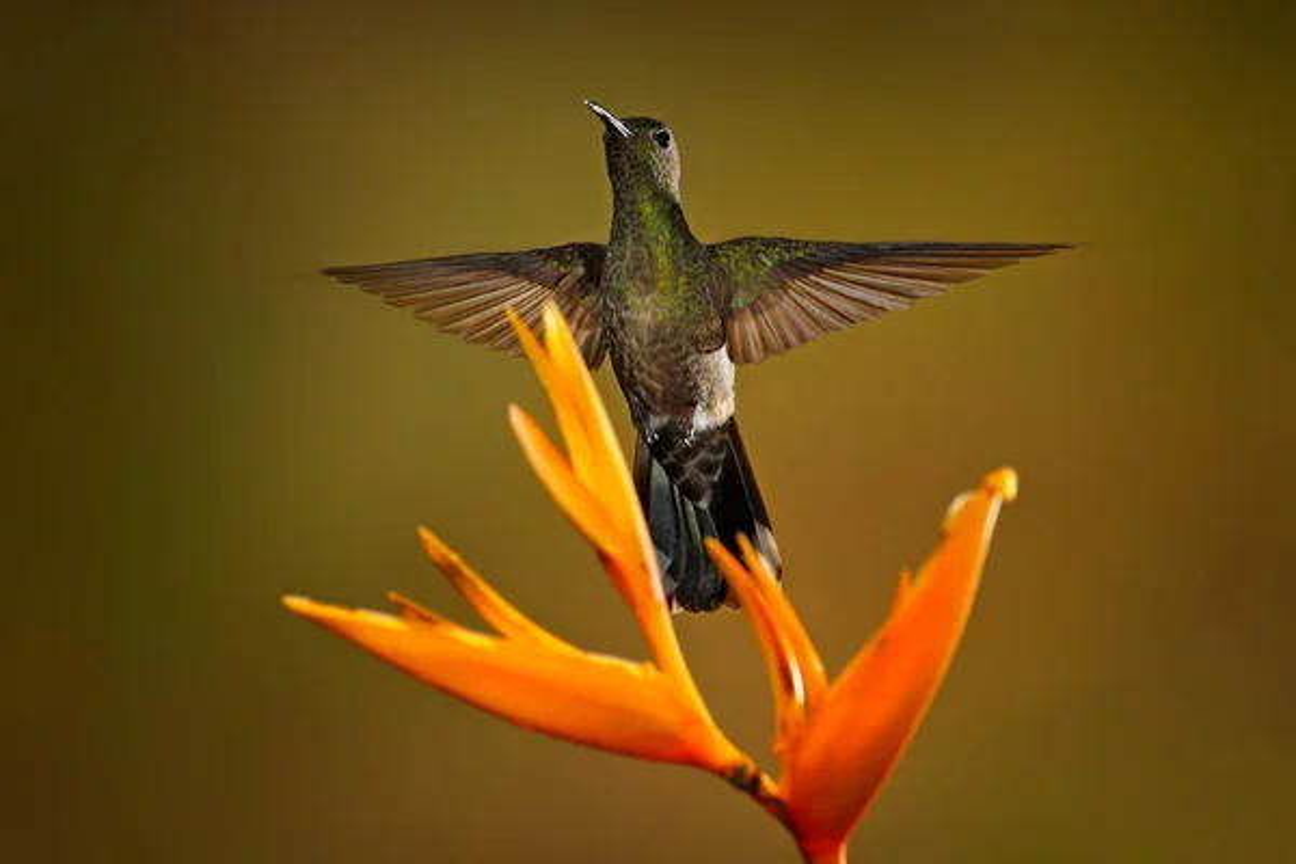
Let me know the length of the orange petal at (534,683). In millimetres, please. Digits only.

96

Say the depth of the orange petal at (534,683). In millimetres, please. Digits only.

430

